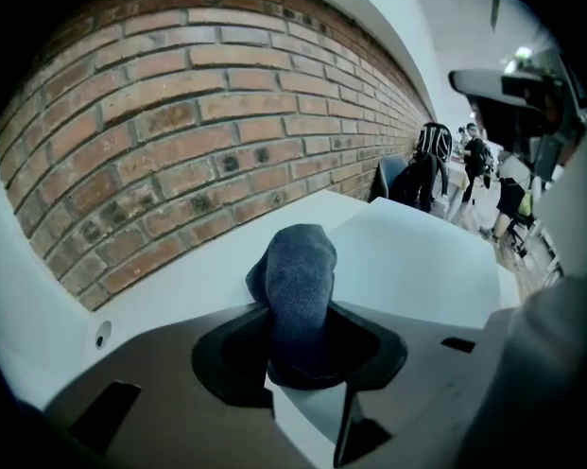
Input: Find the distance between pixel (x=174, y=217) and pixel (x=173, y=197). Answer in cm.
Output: 4.3
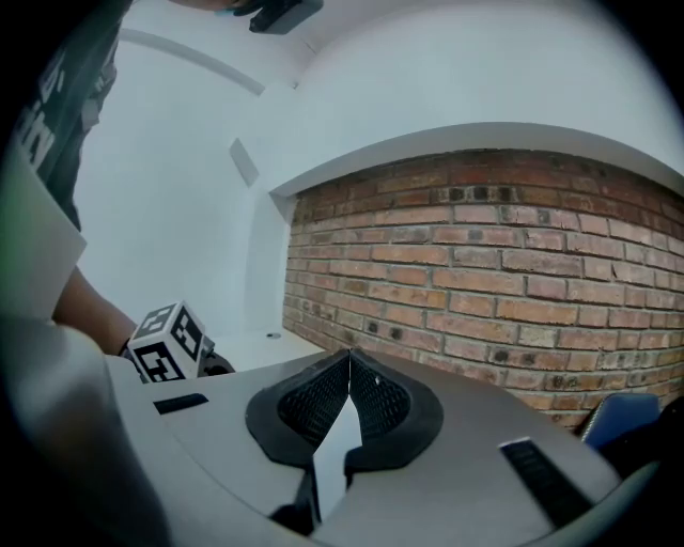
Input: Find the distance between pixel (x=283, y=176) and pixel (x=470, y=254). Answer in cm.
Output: 72.3
